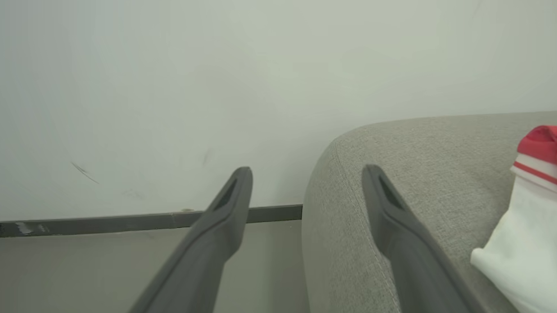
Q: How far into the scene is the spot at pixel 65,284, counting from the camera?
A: approx. 58.0 centimeters
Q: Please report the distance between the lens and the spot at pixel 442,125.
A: approx. 33.8 centimeters
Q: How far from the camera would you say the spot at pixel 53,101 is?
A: approx. 56.4 centimeters
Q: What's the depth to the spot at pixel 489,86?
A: approx. 56.4 centimeters
